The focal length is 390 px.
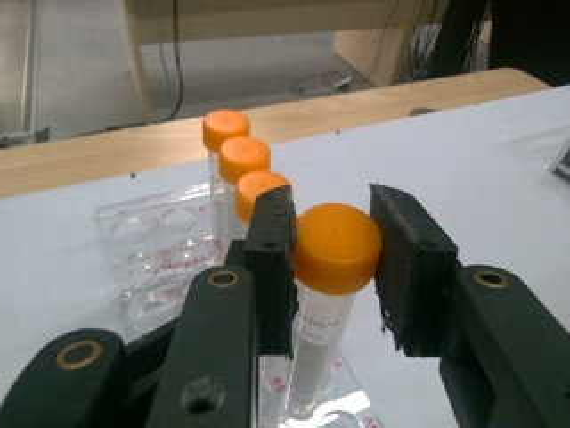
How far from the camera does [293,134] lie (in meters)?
0.424

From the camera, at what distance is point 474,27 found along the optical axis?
1.340 metres

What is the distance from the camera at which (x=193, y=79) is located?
190.5cm

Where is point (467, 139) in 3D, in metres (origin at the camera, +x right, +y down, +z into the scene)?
(0.193, -0.078, 0.403)

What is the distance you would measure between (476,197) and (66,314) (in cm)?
32.6

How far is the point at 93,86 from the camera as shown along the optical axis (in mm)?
1782

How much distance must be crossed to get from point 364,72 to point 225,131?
2060 millimetres

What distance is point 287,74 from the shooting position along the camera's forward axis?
2031 mm

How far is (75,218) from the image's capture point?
0.286 metres

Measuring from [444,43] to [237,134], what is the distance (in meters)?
1.464

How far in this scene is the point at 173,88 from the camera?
5.972ft

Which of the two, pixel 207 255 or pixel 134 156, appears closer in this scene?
pixel 207 255

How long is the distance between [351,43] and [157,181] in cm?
204.9

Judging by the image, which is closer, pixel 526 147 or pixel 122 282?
pixel 122 282

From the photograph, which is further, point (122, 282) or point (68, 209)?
point (68, 209)

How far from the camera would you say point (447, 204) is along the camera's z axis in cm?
32.8

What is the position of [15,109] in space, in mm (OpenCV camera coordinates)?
(-1110, -429, 1598)
